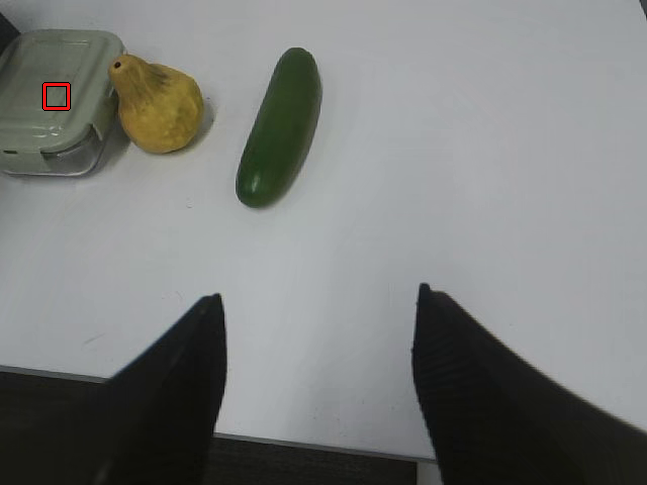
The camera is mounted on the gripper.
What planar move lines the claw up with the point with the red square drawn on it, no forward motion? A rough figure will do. Correction is 202 mm to the left and 2 mm up.
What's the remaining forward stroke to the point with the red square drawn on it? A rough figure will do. I'd say 305 mm.
